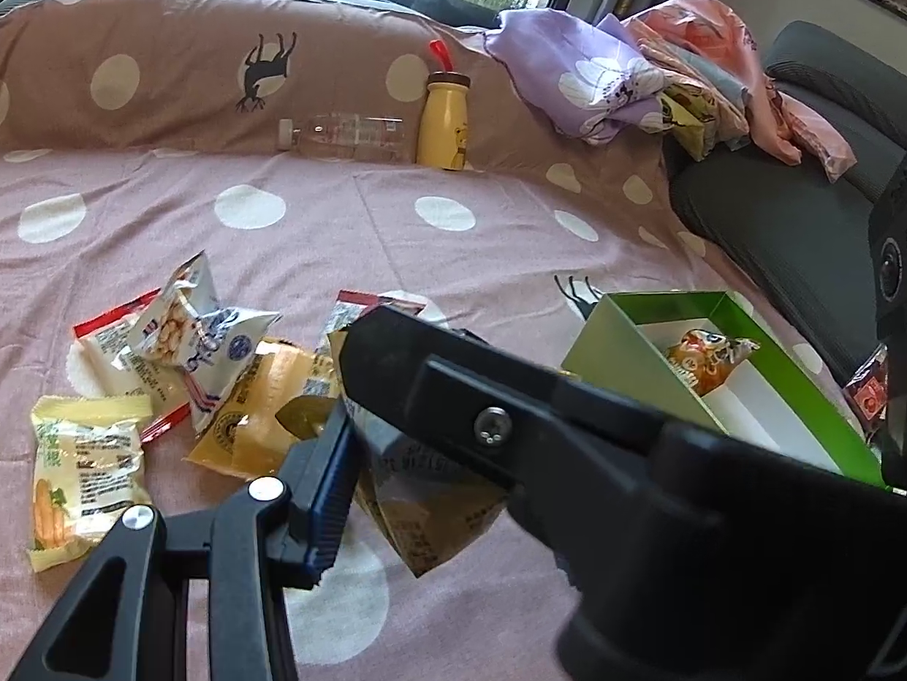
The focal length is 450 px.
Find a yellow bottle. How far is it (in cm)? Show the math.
Pixel: (443, 125)
Endpoints: (421, 117), (467, 121)
Apparent size = sqrt((467 - 421)^2 + (121 - 117)^2) = 46 px
Real size ≈ 6.4 cm
Depth = focal length * real size / apparent size = 450 * 6.4 / 46 = 62.6 cm
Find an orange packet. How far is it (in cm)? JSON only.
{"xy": [709, 355], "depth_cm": 32.3}
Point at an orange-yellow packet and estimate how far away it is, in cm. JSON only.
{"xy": [256, 414], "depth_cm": 19.6}
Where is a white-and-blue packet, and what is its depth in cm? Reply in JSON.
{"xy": [212, 326], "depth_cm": 19.1}
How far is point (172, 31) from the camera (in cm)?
40.3
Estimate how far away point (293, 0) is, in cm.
48.7
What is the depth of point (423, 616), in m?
0.16
